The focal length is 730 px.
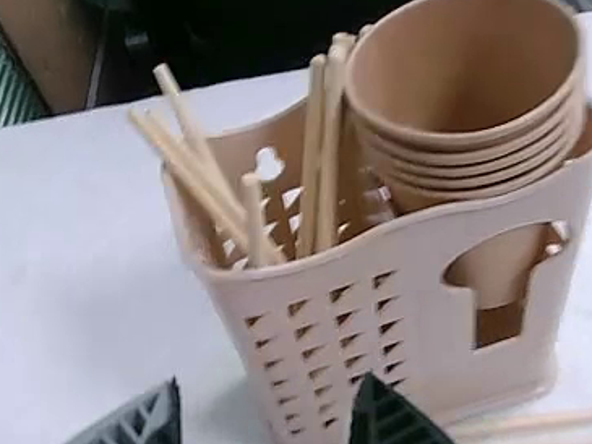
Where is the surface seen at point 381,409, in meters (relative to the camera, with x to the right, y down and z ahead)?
(0.014, 0.031, 0.123)

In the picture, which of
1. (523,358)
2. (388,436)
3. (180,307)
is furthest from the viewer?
(180,307)

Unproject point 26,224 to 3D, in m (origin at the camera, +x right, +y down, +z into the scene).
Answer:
(-0.186, 0.001, 0.491)

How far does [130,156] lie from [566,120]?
35.1cm

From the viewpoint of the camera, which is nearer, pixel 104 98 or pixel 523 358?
pixel 523 358

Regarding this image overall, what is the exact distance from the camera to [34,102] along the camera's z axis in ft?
3.654

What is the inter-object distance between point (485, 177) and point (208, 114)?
0.334 m

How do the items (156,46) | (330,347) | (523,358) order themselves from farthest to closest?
(156,46) → (523,358) → (330,347)

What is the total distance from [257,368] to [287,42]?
54.5 centimetres

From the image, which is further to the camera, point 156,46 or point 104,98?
point 104,98

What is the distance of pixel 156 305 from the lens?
1.395 ft

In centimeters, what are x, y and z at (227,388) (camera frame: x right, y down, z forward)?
(-3.6, 8.8, 38.1)

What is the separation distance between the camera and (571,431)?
337 mm

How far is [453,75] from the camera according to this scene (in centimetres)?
28.3

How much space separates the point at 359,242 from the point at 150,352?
210 mm

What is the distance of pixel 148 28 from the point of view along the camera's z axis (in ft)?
2.593

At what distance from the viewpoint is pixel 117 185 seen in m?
0.501

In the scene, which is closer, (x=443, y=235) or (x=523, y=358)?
(x=443, y=235)

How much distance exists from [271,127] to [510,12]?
0.090 m

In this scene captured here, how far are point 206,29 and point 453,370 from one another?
0.543 meters

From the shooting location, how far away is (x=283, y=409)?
0.303 metres

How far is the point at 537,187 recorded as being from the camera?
0.795 feet

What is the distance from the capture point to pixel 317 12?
2.414ft
